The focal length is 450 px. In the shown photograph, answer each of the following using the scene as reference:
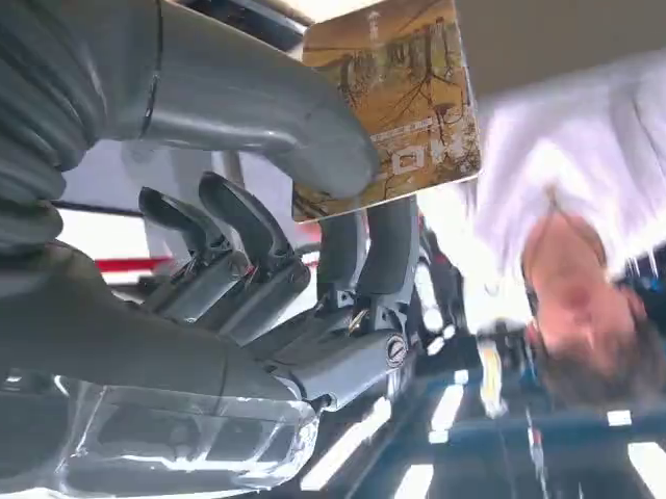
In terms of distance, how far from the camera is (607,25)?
0.224 meters

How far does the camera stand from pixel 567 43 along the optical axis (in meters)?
0.229

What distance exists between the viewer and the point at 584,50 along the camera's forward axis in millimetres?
223

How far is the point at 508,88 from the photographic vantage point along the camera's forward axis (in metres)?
0.231

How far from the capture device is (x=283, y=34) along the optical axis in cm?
52.6

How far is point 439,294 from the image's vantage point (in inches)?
82.79

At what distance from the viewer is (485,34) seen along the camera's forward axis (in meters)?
0.253

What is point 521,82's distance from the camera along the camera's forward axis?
22.9 cm
